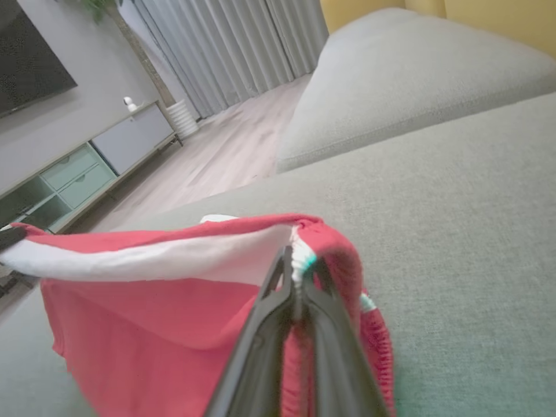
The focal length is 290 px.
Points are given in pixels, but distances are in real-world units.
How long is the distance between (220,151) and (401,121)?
194.6cm

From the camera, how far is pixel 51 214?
1.89m

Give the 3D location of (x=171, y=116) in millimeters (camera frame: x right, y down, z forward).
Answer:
(-1148, -991, 3241)

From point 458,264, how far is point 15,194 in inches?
92.13

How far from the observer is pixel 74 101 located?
8.398 feet

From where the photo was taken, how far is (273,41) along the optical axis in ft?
11.24

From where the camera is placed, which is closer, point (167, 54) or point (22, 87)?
point (22, 87)

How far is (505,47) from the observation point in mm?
522

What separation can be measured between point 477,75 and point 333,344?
586 millimetres

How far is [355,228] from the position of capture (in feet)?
0.77

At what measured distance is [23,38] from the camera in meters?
2.21

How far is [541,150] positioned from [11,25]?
10.405ft

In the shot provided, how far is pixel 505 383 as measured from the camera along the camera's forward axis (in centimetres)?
11.4

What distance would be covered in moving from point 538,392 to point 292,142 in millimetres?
559

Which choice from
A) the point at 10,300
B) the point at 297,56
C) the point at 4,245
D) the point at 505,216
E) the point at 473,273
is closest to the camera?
the point at 473,273

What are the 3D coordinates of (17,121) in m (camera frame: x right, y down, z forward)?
(-1.860, -0.618, 2.121)

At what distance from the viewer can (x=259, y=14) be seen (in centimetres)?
330.1

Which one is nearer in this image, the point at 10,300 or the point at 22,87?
the point at 10,300

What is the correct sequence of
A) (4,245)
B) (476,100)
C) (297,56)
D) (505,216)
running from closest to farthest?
(505,216) < (4,245) < (476,100) < (297,56)

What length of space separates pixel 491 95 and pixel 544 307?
43.7 cm

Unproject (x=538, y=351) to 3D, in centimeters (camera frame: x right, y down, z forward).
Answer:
(12.1, 6.6, 11.7)

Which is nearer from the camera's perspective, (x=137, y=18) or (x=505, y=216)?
(x=505, y=216)

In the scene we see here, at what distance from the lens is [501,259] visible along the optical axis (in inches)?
6.24
